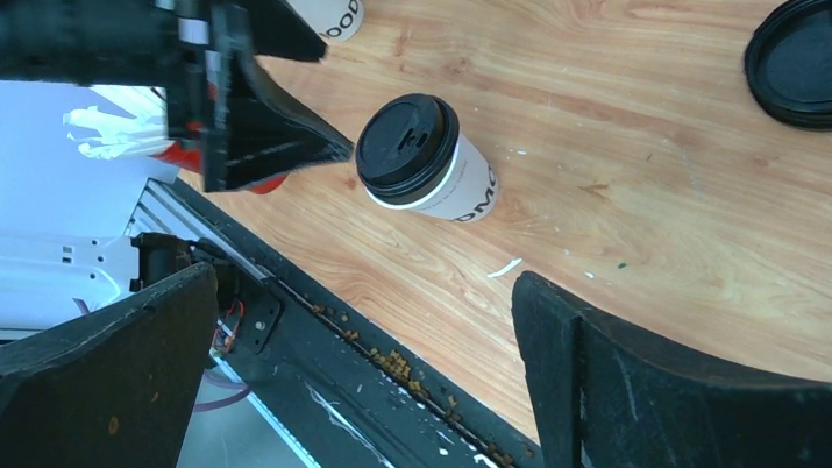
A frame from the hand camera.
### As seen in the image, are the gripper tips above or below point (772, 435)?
above

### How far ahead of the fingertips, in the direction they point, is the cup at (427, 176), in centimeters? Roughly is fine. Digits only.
17

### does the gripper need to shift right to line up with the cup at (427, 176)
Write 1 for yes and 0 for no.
1

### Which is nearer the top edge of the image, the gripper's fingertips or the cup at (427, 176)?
the cup at (427, 176)

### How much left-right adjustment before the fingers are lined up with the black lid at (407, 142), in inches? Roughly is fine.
1 right

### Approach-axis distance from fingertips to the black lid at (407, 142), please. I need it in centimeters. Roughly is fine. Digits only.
20

